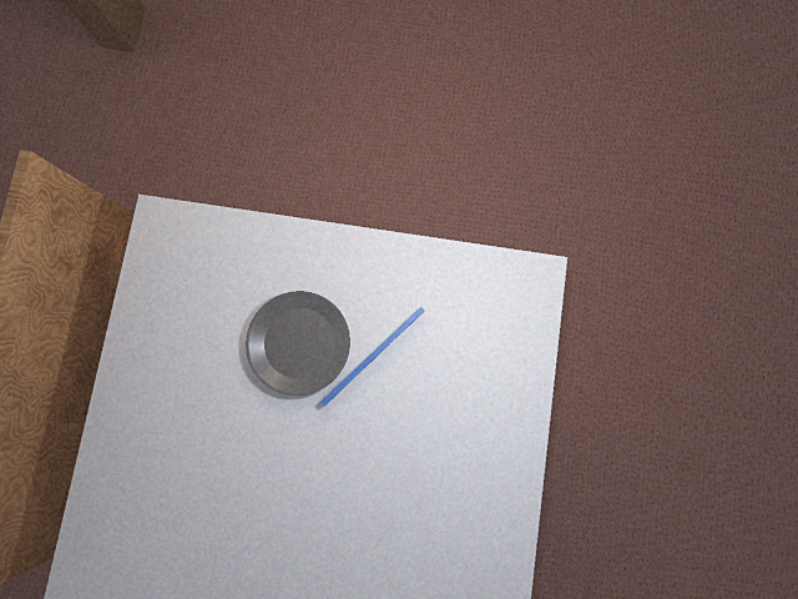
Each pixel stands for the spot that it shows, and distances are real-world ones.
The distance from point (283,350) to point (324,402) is 13.1 centimeters.
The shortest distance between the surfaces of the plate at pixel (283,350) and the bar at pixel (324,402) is 1.2 centimeters.
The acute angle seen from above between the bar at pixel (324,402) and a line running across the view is 44 deg.
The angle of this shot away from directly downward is 8 deg.
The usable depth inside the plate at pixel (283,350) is 1.5 centimeters.
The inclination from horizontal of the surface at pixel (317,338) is 0 deg.
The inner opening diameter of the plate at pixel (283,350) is 19.7 centimeters.
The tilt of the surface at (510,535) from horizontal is 0 deg.
